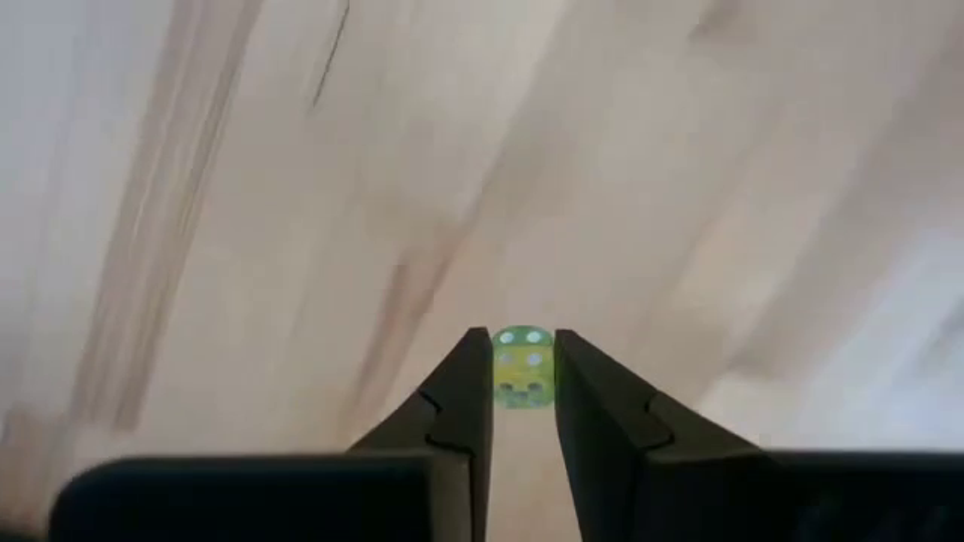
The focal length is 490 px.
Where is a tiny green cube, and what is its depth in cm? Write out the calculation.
Pixel: (524, 366)
Endpoints: (523, 325), (523, 408)
Size in pixels = 408 - 325 = 83 px
Physical size ≈ 1.9 cm
Distance from the camera = focal length · physical size / size in pixels = 490 · 1.9 / 83 = 11.2 cm
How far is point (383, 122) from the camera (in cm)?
17.4
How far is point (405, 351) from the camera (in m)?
0.205
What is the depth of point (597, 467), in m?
0.076
